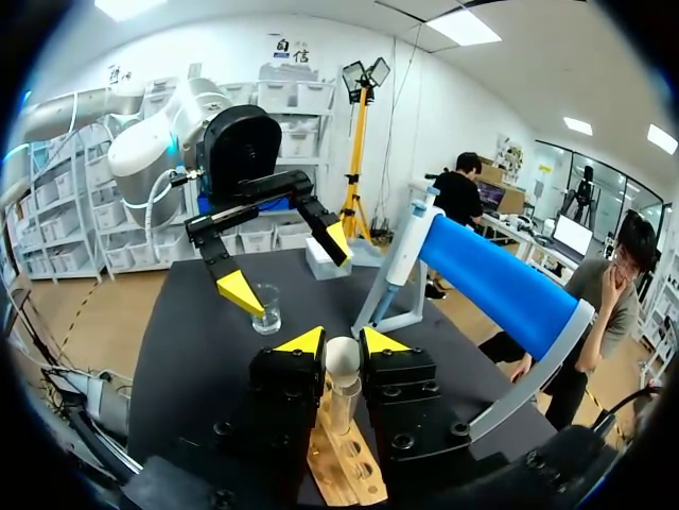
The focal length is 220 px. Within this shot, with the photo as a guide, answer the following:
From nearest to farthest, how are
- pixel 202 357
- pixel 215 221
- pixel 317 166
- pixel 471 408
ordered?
pixel 215 221, pixel 471 408, pixel 202 357, pixel 317 166

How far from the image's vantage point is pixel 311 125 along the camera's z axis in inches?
58.78

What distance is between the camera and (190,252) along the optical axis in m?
1.757

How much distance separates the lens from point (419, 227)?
0.285 metres

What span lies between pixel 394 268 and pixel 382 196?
8.234 feet

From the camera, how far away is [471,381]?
31.4 centimetres

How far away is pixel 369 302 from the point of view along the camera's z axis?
39.4 centimetres

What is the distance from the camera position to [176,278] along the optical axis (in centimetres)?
50.4

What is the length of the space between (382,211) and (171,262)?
2.441 meters

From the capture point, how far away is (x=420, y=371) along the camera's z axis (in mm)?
76

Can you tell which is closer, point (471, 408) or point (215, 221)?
point (215, 221)

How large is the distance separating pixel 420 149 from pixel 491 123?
1.775 meters

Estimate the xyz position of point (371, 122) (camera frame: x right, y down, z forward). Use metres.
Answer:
(0.311, -1.403, 2.219)

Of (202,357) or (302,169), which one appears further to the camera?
(302,169)

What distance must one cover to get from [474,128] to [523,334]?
3.743 meters

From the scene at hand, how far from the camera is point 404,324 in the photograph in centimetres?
45.2

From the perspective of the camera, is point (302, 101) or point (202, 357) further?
point (302, 101)

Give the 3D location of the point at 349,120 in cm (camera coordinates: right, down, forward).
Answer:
(5.9, -135.1, 210.5)

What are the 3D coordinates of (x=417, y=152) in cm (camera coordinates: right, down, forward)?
(94.4, -123.0, 259.0)

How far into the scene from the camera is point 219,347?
13.74 inches

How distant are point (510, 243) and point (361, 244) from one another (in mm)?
3697

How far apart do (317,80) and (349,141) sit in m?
0.776

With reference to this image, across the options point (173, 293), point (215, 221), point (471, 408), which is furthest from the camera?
point (173, 293)
